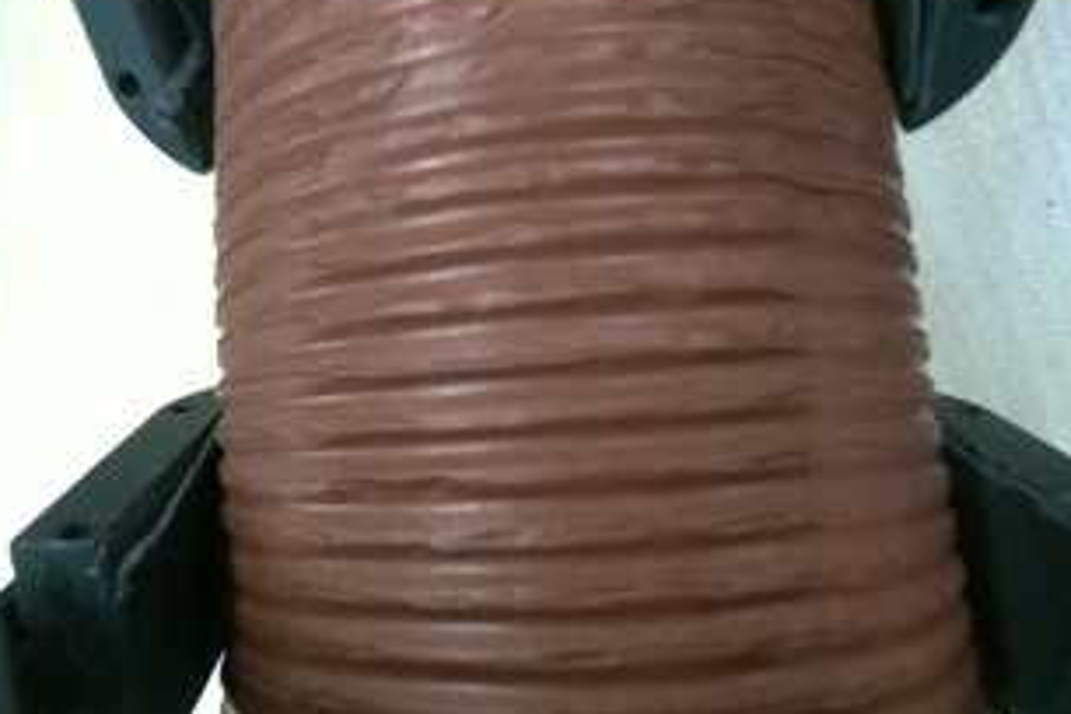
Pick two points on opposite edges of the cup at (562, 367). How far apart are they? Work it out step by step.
Actual span ≈ 6.3 cm
Opposite edges: (225, 370), (921, 364)
Apparent span = √((921 - 225)² + (370 - 364)²) = 696 px
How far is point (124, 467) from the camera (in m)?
0.07
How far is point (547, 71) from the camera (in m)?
0.06
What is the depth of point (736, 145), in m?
0.06
